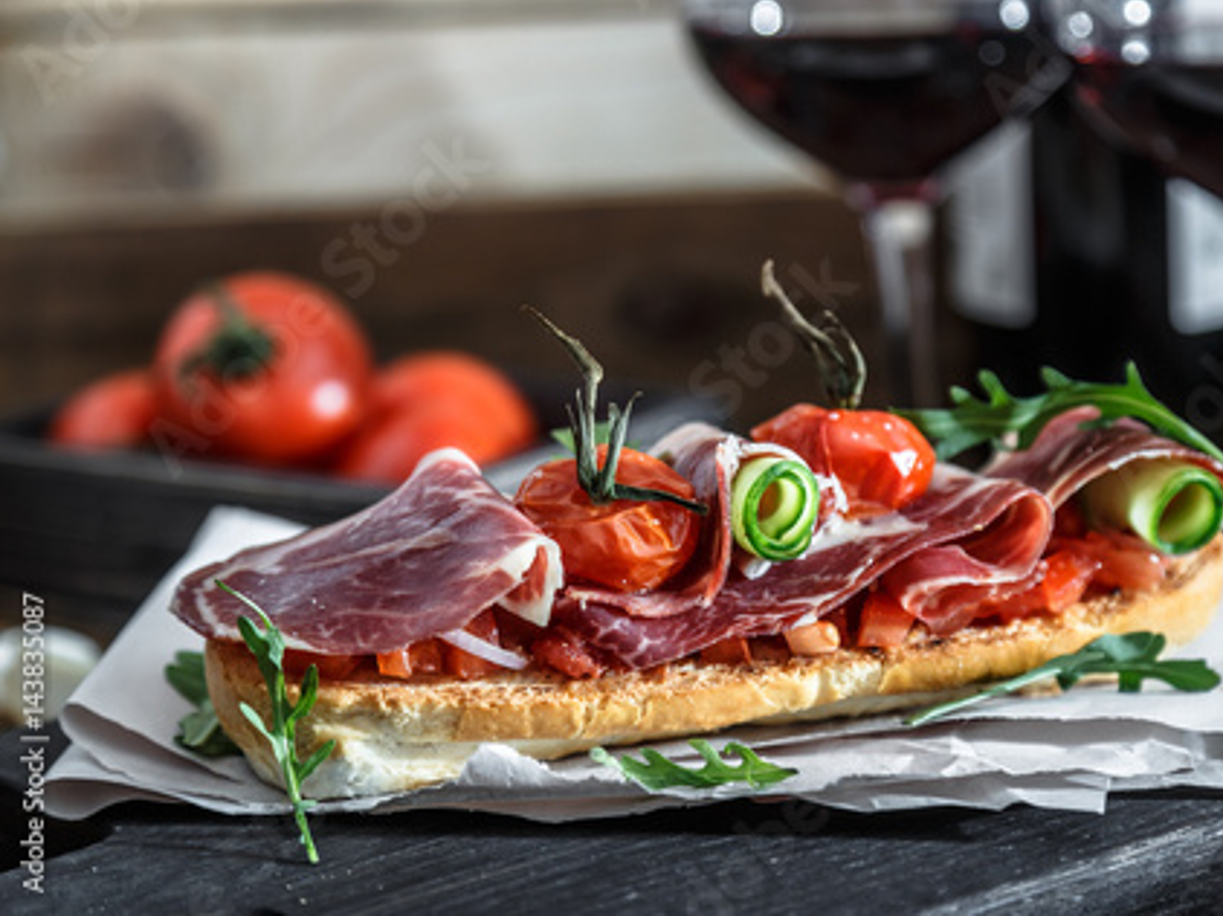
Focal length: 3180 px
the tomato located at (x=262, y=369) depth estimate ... 842 mm
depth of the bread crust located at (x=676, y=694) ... 560 mm
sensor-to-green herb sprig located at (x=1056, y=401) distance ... 612 mm
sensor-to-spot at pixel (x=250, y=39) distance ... 1145 mm
